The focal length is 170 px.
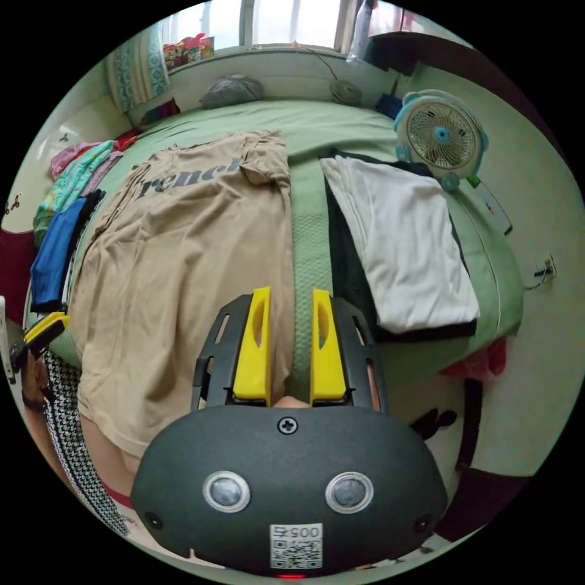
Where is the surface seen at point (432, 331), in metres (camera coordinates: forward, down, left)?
(0.186, 0.048, -0.192)

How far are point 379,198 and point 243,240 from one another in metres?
0.231

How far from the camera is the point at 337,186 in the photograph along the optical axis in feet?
0.783

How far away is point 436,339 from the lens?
7.60 inches

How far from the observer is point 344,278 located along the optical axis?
7.90 inches

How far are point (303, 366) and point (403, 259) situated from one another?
0.188 m

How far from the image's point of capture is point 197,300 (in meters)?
0.205

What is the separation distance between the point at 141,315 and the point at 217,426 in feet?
0.828

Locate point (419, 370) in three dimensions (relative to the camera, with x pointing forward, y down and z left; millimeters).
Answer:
(221, 123, -209)

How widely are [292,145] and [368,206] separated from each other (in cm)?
30.9

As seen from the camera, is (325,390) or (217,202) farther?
(217,202)

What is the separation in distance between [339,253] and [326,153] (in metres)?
0.274

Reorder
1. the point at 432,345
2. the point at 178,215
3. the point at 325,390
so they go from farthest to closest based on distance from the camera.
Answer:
the point at 178,215, the point at 432,345, the point at 325,390

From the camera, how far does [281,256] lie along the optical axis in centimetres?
22.8

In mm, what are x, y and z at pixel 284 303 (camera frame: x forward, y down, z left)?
(205, 8, 11)

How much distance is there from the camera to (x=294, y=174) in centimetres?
28.8

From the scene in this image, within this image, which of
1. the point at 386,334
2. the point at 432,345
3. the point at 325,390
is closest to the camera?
the point at 325,390

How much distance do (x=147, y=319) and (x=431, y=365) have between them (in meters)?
0.460

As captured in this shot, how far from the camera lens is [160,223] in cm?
24.1

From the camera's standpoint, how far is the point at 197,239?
0.786 feet

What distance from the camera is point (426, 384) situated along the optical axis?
2.098 ft

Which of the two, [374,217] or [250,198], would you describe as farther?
[250,198]

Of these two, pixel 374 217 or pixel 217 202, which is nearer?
pixel 374 217
